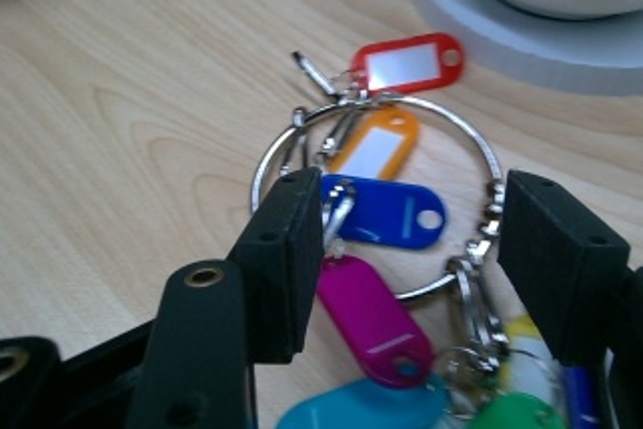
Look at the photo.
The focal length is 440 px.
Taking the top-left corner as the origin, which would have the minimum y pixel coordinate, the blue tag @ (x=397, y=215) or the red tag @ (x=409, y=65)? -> The red tag.
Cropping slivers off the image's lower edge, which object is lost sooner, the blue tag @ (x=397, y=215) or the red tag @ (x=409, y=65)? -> The blue tag.
